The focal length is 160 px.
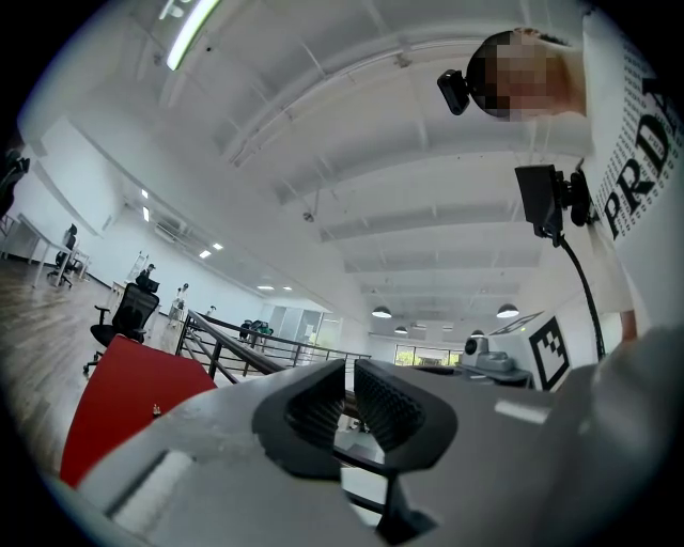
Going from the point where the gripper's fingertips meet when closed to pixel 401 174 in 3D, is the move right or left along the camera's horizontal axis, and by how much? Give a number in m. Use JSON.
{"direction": "right", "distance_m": 0.807}

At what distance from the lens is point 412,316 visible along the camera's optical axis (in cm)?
581.9

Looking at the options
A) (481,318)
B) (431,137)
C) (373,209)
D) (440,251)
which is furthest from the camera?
(481,318)

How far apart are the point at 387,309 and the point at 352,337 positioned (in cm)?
226.6

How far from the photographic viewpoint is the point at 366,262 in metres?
4.573

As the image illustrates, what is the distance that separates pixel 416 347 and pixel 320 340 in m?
3.462

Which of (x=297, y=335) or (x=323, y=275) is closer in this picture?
(x=323, y=275)

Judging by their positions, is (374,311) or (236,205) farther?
(374,311)

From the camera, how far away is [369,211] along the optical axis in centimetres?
290.9

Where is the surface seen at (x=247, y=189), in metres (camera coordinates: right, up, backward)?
(-1.650, 1.521, -2.319)

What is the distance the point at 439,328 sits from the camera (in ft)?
16.781

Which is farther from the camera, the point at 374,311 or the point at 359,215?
the point at 374,311

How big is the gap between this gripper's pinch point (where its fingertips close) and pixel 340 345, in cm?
522.5

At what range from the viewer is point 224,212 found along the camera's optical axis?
2.054m

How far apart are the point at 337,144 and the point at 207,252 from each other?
493.8 cm

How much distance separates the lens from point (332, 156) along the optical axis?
1.999 metres

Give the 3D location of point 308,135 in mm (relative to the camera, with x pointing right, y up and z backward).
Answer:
(-478, 1921, -1718)

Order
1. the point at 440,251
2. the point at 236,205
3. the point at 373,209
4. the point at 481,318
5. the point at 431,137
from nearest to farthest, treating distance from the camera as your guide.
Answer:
the point at 431,137
the point at 236,205
the point at 373,209
the point at 440,251
the point at 481,318

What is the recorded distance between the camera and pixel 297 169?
2256 mm

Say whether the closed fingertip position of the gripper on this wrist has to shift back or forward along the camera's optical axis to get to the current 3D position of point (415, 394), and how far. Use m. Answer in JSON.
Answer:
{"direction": "back", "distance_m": 0.035}

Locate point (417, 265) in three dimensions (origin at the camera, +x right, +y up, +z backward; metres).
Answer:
(1.849, 0.328, -3.875)

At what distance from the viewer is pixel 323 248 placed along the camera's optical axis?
4102mm

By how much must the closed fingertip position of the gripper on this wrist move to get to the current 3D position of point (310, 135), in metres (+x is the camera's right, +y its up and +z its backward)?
(-0.456, 1.967, -1.605)

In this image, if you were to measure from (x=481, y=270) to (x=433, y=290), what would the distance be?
1.509 meters

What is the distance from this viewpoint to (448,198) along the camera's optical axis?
221.6cm

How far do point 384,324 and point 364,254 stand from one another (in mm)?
3057

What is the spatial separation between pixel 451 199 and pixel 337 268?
3238mm
